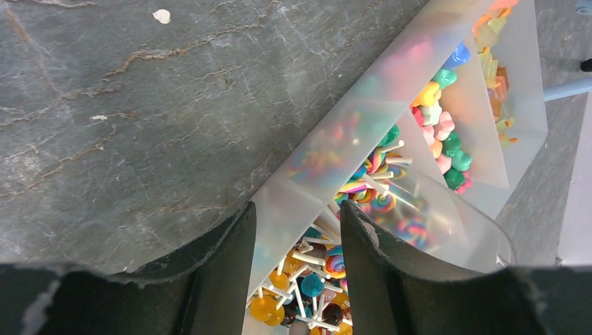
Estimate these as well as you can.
How far into the scene is the surface at (292,110), counting from the camera? [mm] Digits only.

190

How far off is the surface at (82,100) from the surface at (292,110)? [mm] Digits only.

108

Could you estimate how far the surface at (463,216) is from the camera? [mm] Digits only.

234

What is the depth value of the surface at (26,151)? [mm] Digits only.

124

The surface at (26,151) is how far from the surface at (463,216)? [mm] Digits only.

269

How far is the surface at (424,90) away from the surface at (163,170)? [mm] Digits only.

177

Which is closer to where the photo was taken from, the surface at (120,28) or the surface at (424,90)?

surface at (120,28)

